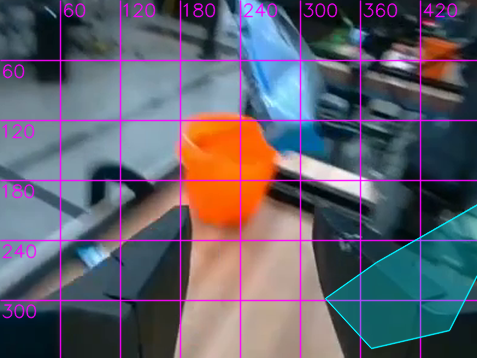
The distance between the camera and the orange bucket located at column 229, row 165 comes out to 19.7 inches.
